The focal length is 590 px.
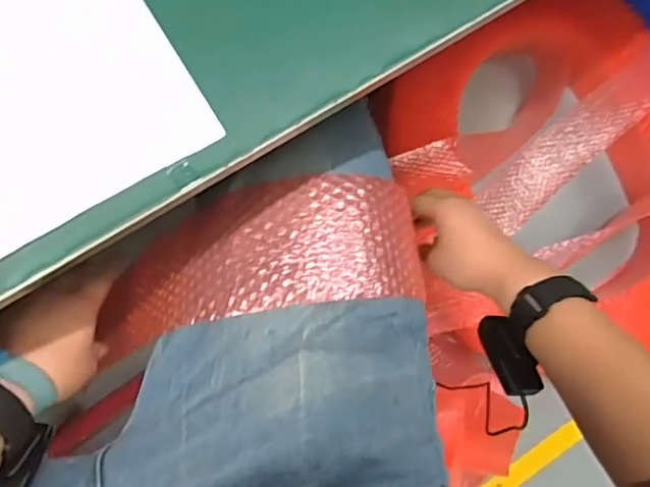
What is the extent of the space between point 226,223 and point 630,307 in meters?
0.795

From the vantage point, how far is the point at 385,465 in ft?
1.298

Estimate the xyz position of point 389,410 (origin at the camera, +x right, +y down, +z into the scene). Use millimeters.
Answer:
(44, 114, 400)

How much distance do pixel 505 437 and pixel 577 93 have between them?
23.50 inches

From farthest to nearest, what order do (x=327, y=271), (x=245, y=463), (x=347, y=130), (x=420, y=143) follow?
(x=420, y=143) > (x=347, y=130) > (x=327, y=271) > (x=245, y=463)

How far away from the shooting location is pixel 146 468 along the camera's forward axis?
40.4 cm

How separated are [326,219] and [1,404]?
0.258 meters

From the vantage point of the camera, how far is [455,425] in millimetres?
898

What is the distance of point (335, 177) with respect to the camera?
0.456 metres

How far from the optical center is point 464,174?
3.101 ft

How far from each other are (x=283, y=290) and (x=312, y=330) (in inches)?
1.42

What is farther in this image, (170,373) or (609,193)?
(609,193)

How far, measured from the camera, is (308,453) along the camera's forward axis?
38.2 centimetres

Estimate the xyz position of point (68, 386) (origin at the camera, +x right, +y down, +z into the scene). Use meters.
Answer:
(-0.194, 0.108, 0.444)

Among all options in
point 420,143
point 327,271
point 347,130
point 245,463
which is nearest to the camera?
point 245,463

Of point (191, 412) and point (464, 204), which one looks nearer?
point (191, 412)

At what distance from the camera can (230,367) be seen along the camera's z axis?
16.81 inches

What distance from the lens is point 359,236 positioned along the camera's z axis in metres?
0.444

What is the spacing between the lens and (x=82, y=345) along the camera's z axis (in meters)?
0.456

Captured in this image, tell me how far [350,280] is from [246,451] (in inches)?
5.47

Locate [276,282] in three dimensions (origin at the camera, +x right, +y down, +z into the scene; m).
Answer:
(-0.036, 0.029, 0.430)

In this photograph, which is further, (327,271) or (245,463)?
(327,271)

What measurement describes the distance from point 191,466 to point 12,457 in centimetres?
12.3
